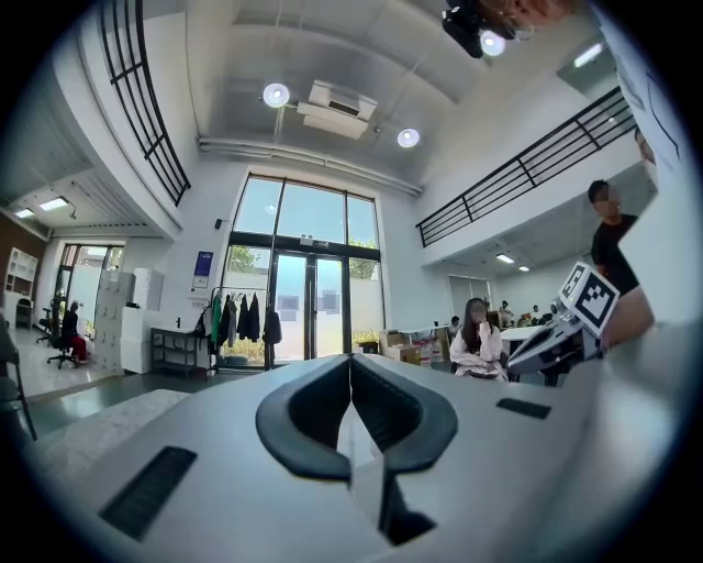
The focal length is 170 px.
<question>Which of the spot at column 222, row 208 or the spot at column 430, row 244 is the shorter distance from the camera?</question>
<answer>The spot at column 222, row 208 is in front.</answer>
<question>Work out how far the spot at column 321, row 312 is from the camera's viewpoint.</question>
<answer>About 3.21 m from the camera.</answer>
<question>The spot at column 263, row 279 — depth?</question>
<answer>Somewhere near 2.87 m.</answer>
<question>Depth order question: does the spot at column 303, row 329 come after the spot at column 330, row 202 going away from the camera? (Y/N)</question>
<answer>N.</answer>
<question>Find the real distance, not the image one, between the spot at column 330, row 202 and the spot at column 303, row 329.</question>
<answer>Somewhere around 2.99 m.</answer>
<question>What is the depth value of the spot at column 443, row 203?</question>
<answer>Around 3.62 m.</answer>
<question>I'm wondering how far the spot at column 222, row 208 is from the spot at column 321, row 312.</question>
<answer>Just about 2.81 m.</answer>
<question>Please determine how far apart the spot at column 263, row 279 and the spot at column 443, row 203 are.</question>
<answer>Best guess: 4.44 m.</answer>
